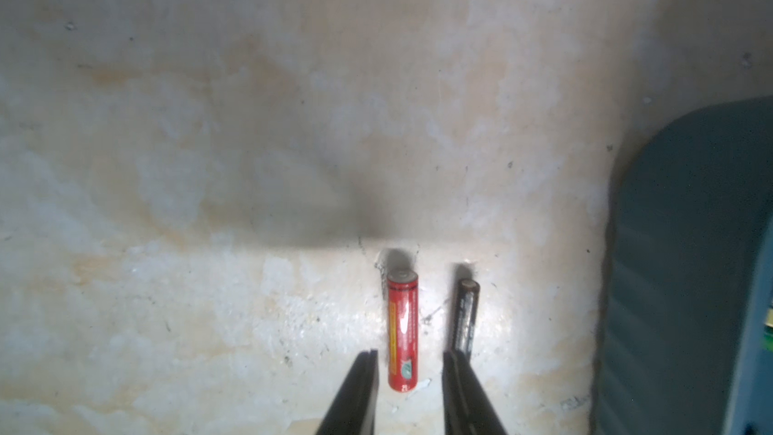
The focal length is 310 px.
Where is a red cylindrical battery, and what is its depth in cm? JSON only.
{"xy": [400, 279], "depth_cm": 12.5}
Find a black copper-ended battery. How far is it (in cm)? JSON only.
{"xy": [467, 286], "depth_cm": 13.0}
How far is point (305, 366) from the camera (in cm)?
13.8
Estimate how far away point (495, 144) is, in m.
0.13
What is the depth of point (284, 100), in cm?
11.8
